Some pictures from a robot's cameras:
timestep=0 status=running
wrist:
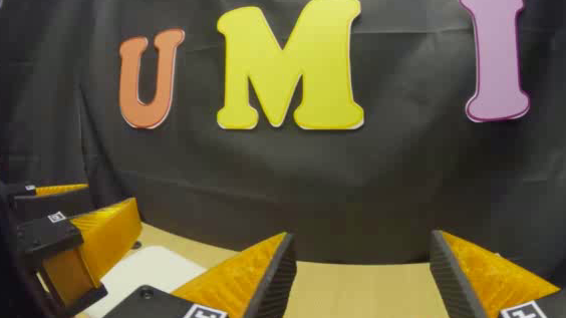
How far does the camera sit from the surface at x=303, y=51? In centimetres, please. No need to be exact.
It's 68 centimetres away.
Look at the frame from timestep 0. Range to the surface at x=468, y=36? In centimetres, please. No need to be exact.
Its depth is about 55 centimetres.
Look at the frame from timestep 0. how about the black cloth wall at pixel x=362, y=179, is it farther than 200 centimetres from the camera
nope
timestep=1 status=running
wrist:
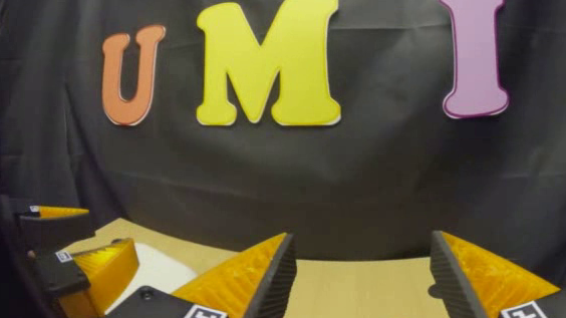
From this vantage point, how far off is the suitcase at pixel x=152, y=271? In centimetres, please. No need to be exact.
78 centimetres, roughly.
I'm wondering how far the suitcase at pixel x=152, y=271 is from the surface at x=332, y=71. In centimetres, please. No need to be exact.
Straight line: 73 centimetres.
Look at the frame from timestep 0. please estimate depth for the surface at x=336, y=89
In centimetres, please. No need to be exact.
It's about 68 centimetres away.
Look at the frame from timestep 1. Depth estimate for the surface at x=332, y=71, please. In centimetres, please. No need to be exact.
Looks like 67 centimetres.
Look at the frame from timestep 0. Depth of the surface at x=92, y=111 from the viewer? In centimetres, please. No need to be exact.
About 106 centimetres from the camera.
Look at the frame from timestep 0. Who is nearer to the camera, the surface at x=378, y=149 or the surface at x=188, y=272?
The surface at x=378, y=149, by the look of it.
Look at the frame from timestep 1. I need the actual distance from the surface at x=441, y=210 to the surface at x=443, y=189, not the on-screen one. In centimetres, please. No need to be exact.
About 6 centimetres apart.
